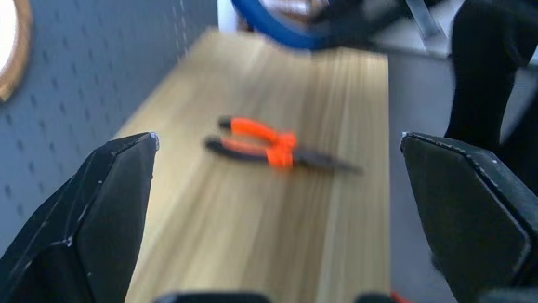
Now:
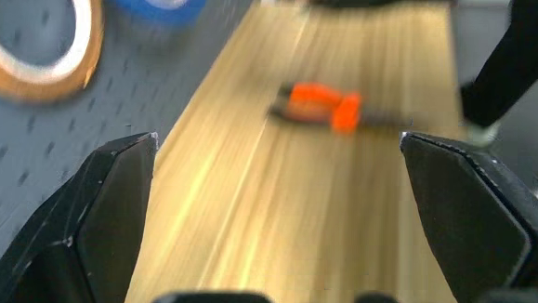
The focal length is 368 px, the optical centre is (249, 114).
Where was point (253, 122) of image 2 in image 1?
[188, 152]
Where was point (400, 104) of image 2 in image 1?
[335, 146]
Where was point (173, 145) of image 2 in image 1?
hidden
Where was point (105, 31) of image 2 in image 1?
[33, 44]
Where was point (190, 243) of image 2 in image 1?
hidden
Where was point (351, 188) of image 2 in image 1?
[279, 228]
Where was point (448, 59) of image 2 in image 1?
[384, 106]
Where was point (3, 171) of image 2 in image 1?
out of view
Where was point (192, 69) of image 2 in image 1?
[132, 92]
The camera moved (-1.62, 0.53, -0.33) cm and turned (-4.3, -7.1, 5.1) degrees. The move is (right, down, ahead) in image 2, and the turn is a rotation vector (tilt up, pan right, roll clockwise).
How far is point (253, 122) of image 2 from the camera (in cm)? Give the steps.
In image 1: (188, 152)
Lens distortion: small
Without the rotation = (188, 152) rotated by (4.3, 7.1, -5.1) degrees = (237, 127)
Disparity in x = 237 - 253 = -16 px
Pixels from centre = 237 - 249 = -12 px
Depth = (focal length * move right - pixels from centre * move ahead) / disparity = (368 * (-1.62) - (-12) * (-0.33)) / (-16) = (-596.16 - 3.96) / (-16) = -600.12 / (-16) = 37.5 cm
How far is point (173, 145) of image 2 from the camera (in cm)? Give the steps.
In image 1: hidden, so can't triangulate
Depth by eye ≈ 36.5 cm
